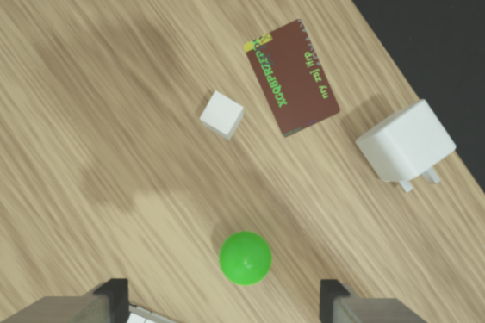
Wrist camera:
how should the end effector move to reach the card, relative to itself

Right: 5.0cm, then up: 14.4cm, then forward: 10.9cm

Determine, in the wrist camera frame, whether the TCP must shift up or down to point straight at the charger.

Up

Nearest to the fingers out of the cube and the ball?

The ball

What forward distance along the approach axis separates the fingertips from the charger?

6.4cm

